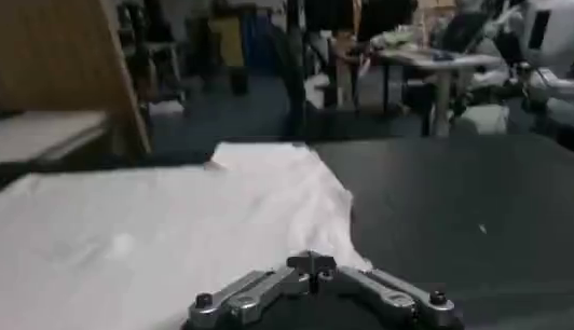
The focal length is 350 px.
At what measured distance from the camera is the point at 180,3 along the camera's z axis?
6.883m

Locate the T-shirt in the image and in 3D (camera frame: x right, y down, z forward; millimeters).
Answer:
[140,242], at (-186, 98, 447)

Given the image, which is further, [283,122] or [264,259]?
[283,122]

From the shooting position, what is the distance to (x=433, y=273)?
1.167 ft

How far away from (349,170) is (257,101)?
4531 millimetres

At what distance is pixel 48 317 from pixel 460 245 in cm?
43.2

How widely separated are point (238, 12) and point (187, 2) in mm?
1013

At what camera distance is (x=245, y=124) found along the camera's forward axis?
402.5 cm

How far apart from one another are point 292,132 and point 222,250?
4.640 ft

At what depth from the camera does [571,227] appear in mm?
406

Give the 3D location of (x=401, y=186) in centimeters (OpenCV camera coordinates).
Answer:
(17.7, 3.3, 53.9)

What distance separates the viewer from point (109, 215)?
1.730 ft

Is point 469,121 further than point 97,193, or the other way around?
point 469,121

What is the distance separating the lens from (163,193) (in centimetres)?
57.8

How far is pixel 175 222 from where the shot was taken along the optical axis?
1.603ft

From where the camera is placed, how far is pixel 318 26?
2.354m

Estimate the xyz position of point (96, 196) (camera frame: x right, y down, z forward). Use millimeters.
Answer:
(-319, 54, 589)

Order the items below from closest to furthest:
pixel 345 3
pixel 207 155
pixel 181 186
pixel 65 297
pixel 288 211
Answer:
pixel 65 297, pixel 288 211, pixel 181 186, pixel 207 155, pixel 345 3
